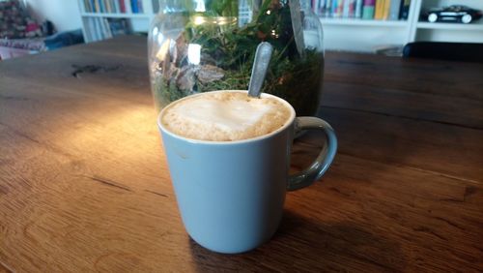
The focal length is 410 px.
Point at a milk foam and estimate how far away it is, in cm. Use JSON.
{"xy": [225, 116], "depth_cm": 25.4}
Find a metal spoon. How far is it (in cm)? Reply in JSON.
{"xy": [260, 68], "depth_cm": 28.4}
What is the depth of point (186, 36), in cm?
37.9
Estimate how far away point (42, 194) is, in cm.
34.0
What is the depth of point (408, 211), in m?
0.31
